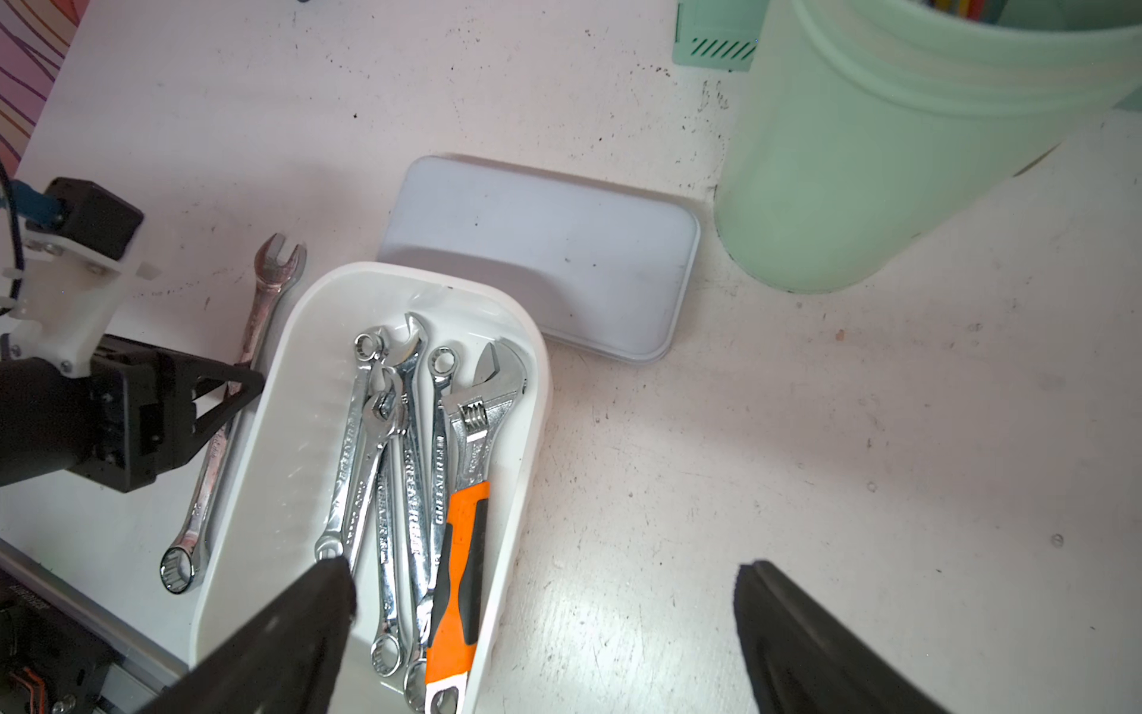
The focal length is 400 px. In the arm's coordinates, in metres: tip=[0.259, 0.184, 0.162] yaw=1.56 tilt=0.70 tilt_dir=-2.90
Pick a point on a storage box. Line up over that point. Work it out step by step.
Storage box: pixel (297, 432)
Spot straight below the gripper: (610, 502)
Error right in the image ≈ -0.200 m
Error up in the image ≈ 0.039 m
Image right, in the arm's axes = (cos(yaw), sin(yaw)) = (cos(1.56), sin(1.56)) = (0.011, 1.000)
Image up, in the arm's axes = (-sin(yaw), cos(yaw)) = (-1.000, 0.011)
Move = error right × image right + error up × image up = -0.200 × (0.011, 1.000) + 0.039 × (-1.000, 0.011) = (-0.041, -0.200) m
Goal = tip + move = (0.259, 0.184) + (-0.041, -0.200) = (0.218, -0.016) m
Length of the move = √((-0.041)² + (-0.200)²) = 0.204 m
Lined up before moving (within 0.02 m)? 0.204 ≥ 0.02, so no
